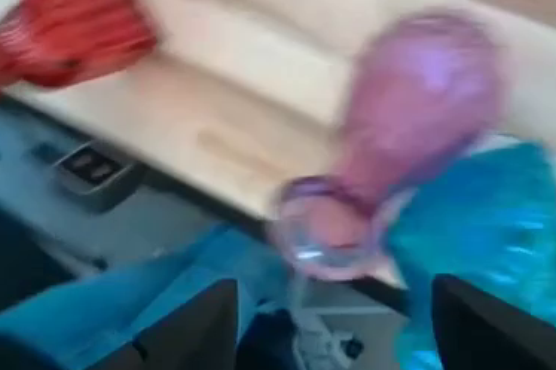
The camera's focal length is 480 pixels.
<question>After turning the image 90 degrees counterclockwise, is the blue vase at column 480, row 229 below or above the faceted red vase at column 75, row 33? Return JSON.</question>
<answer>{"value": "above"}</answer>
<question>If you reflected this image in a mirror held along its side edge, would the reflection show the blue vase at column 480, row 229 to the right or left of the faceted red vase at column 75, row 33? Return JSON.</question>
<answer>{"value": "left"}</answer>
<question>If y increases upward from the bottom of the image, is the y of the blue vase at column 480, row 229 minus the y of the faceted red vase at column 75, row 33 negative or positive? Return JSON.</question>
<answer>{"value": "negative"}</answer>
